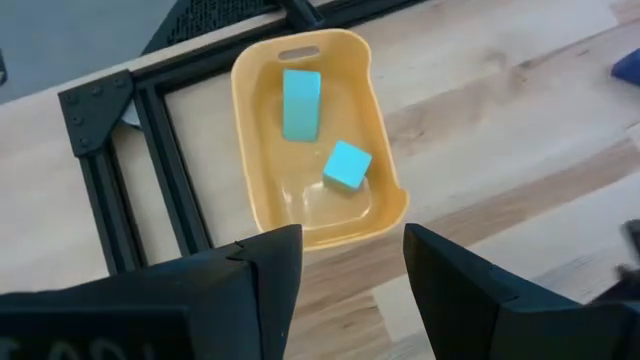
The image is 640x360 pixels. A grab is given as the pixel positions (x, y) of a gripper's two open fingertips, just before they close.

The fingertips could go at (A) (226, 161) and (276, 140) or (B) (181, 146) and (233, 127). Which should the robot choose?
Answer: A

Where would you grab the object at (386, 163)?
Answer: [[233, 161], [274, 152]]

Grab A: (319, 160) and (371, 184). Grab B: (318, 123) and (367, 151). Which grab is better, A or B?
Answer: A

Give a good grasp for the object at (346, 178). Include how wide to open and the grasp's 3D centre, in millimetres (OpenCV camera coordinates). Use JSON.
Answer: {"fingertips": [[317, 160], [372, 186]], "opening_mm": 51, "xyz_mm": [18, -9, 268]}

